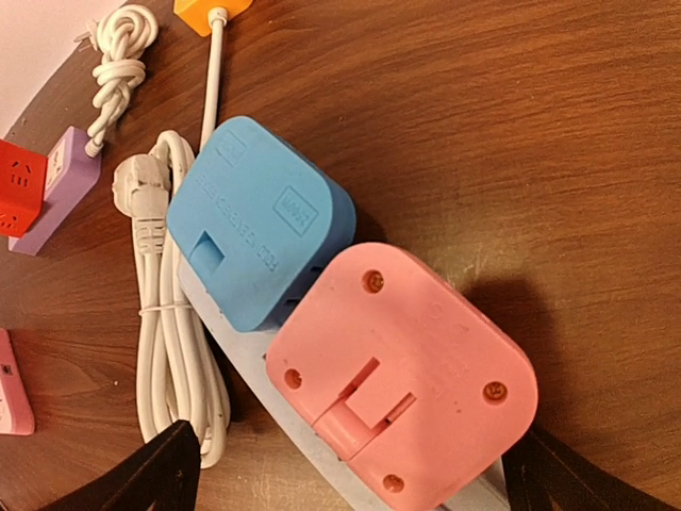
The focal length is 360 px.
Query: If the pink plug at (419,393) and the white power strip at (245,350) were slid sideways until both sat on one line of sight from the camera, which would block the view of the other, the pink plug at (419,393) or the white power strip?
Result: The pink plug
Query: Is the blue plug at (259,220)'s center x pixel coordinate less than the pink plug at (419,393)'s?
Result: Yes
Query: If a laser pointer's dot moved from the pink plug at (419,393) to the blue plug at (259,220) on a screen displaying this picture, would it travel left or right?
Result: Left
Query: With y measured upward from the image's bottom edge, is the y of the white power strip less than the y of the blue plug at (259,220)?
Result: Yes
